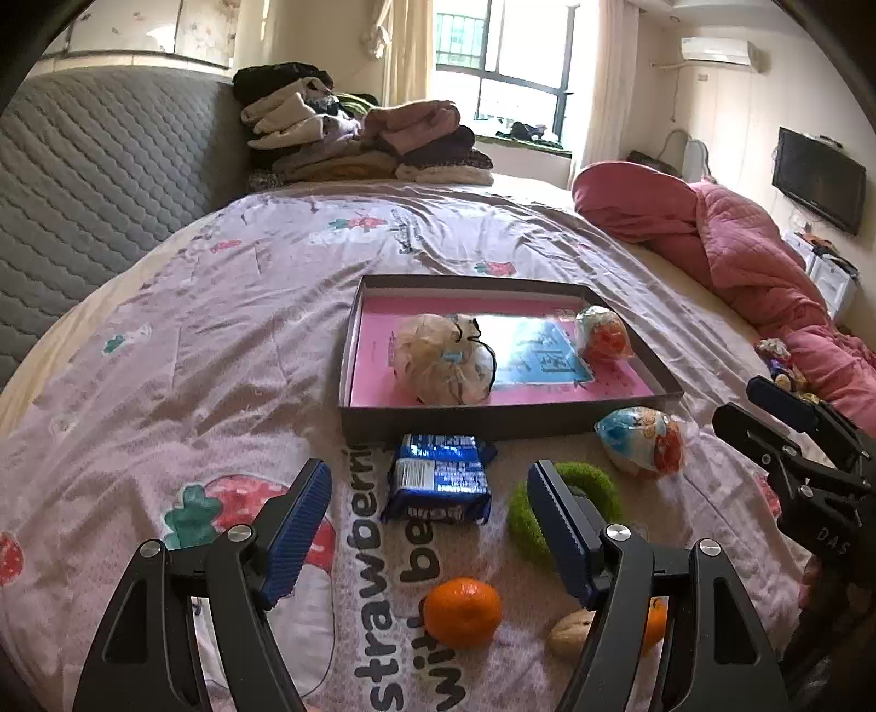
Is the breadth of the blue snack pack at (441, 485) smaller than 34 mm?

no

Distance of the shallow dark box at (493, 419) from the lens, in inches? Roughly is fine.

9 in

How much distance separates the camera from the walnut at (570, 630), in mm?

128 mm

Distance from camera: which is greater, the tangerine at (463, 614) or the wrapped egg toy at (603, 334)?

the wrapped egg toy

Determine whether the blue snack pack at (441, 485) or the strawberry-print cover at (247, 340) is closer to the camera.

the blue snack pack

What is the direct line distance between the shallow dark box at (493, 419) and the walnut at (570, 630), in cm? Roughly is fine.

15 cm

